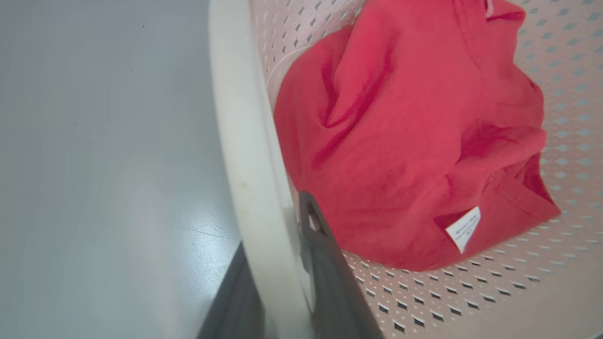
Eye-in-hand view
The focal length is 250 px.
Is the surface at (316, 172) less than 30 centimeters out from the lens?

yes

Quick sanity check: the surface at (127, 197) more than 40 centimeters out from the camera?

no

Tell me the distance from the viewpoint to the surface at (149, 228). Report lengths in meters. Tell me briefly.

The z-distance from the camera to the surface at (149, 228) is 0.205 meters.

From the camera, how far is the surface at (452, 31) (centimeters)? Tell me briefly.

The surface at (452, 31) lies at roughly 14.4 centimeters from the camera.

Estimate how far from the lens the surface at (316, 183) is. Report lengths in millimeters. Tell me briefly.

The surface at (316, 183) is at a depth of 152 millimeters.

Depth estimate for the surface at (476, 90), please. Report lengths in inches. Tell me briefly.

The distance from the camera to the surface at (476, 90) is 5.8 inches.

